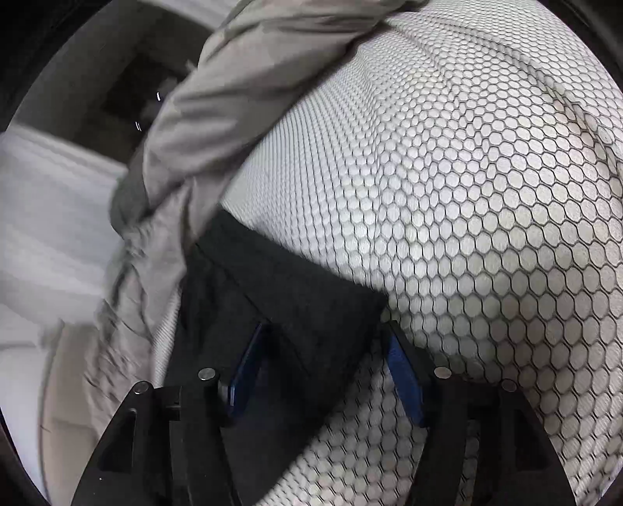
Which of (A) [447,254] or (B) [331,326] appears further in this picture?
(B) [331,326]

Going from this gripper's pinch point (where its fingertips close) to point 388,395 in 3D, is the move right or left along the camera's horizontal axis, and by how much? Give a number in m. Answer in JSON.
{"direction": "right", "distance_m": 0.033}

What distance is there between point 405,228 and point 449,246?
0.094 feet

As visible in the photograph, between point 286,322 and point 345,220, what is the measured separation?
76 millimetres

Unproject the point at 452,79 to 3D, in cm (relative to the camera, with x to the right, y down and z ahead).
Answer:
(9.3, -12.8, 10.8)

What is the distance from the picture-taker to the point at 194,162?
363mm

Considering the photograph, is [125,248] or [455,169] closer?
[455,169]

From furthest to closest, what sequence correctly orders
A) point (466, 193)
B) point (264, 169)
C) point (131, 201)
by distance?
1. point (131, 201)
2. point (264, 169)
3. point (466, 193)

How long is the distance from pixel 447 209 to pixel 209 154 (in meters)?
0.394

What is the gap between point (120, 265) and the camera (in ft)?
1.802

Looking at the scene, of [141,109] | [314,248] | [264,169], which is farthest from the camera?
[141,109]

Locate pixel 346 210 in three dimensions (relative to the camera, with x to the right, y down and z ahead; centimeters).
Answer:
(1.9, -3.6, 15.9)

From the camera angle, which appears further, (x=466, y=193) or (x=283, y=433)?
(x=283, y=433)

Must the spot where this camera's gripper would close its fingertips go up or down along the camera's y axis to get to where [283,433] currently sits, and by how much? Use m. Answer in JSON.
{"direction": "down", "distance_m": 0.067}

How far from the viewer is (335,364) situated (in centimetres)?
11.7

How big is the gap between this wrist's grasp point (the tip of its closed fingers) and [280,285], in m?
0.047

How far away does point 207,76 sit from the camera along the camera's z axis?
242 millimetres

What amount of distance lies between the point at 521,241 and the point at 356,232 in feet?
0.319

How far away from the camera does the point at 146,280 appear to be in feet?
1.724

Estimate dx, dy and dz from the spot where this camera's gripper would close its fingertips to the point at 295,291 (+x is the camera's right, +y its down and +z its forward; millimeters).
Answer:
(-16, -19, 23)

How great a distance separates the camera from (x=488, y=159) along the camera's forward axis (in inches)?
3.41

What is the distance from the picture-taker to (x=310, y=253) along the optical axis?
173 mm

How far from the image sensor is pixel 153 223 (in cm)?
47.7

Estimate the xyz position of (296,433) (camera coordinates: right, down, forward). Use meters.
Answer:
(-0.013, 0.103, 0.118)

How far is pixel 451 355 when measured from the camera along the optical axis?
0.085 meters

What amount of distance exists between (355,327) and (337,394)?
0.039m

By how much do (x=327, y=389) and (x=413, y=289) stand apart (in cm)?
6.9
